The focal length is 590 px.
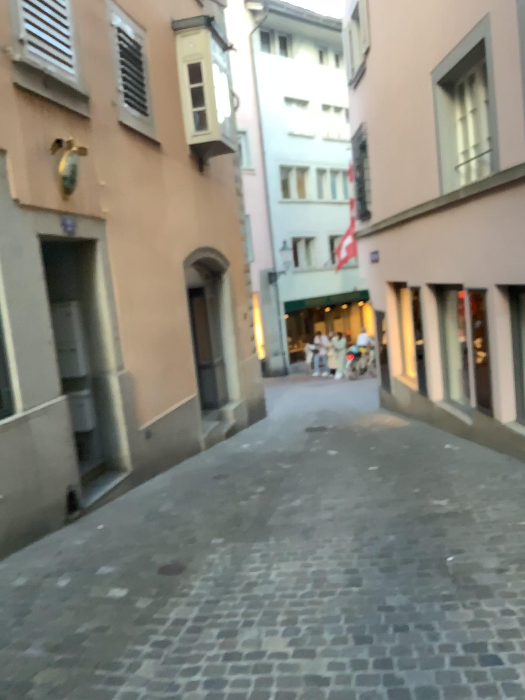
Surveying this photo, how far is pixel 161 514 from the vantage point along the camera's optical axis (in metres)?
4.93

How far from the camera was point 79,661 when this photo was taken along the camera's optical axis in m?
2.69

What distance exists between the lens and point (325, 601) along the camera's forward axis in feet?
9.97

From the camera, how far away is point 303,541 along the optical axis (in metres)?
4.00

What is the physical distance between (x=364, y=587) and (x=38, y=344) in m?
3.12

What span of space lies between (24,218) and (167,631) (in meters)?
3.29

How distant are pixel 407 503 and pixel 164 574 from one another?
202 centimetres

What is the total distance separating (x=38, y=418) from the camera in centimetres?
465

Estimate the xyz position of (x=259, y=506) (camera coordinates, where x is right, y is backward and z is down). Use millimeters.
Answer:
(-13, -4980, 1380)

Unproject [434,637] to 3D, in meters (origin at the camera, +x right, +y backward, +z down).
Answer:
(0.76, -2.58, 1.29)

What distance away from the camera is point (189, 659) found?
2.63 m

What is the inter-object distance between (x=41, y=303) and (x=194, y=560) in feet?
7.92

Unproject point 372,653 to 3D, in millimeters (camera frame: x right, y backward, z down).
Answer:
(469, -2504, 1321)

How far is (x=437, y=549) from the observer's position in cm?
362

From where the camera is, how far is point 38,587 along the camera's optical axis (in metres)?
3.55

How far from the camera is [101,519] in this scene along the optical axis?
4867mm
